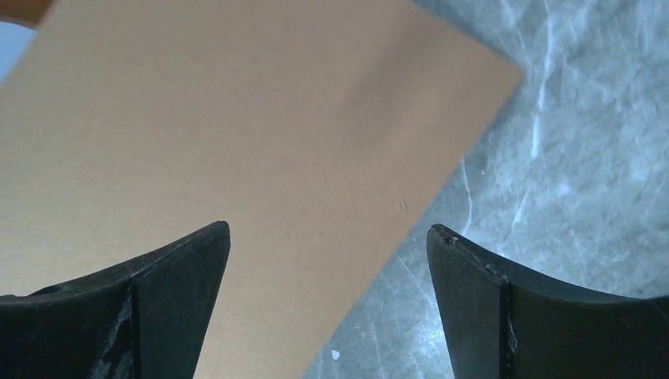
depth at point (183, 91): 9.7 inches
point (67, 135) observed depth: 9.7 inches
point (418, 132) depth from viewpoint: 9.3 inches
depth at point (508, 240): 9.0 inches
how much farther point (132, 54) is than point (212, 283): 4.5 inches
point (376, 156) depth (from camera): 9.6 inches
